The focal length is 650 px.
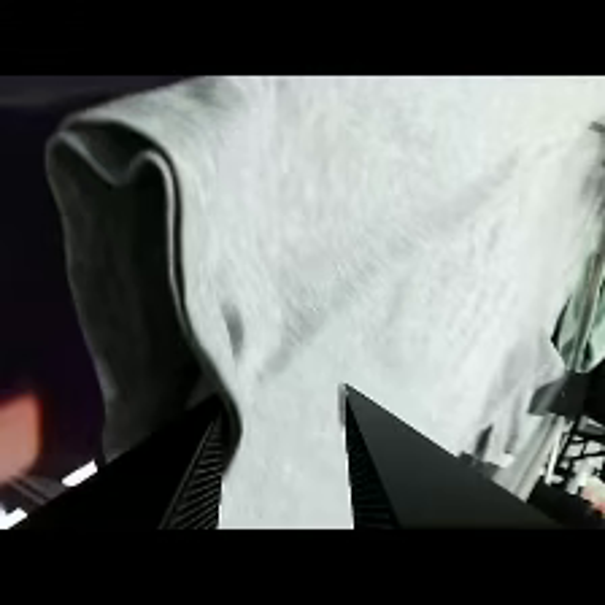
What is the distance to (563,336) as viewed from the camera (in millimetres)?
905

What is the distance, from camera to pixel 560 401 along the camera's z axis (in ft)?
3.197

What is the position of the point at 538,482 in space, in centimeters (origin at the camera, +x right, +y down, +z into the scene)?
(33.1, 21.9, 83.7)

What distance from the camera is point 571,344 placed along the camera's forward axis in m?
0.930

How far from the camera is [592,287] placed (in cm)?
90.9

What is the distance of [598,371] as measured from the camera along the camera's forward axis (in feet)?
5.563

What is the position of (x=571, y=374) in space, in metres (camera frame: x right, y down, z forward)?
(0.442, 0.094, 0.991)

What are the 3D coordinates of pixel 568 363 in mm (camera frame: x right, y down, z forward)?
(413, 73, 934)

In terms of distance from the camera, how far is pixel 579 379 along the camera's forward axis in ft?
3.607

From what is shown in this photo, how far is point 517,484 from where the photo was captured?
2.646 feet

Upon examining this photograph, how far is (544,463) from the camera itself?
0.861m

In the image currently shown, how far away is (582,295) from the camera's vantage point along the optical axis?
2.991 feet

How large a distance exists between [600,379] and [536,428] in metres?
0.955
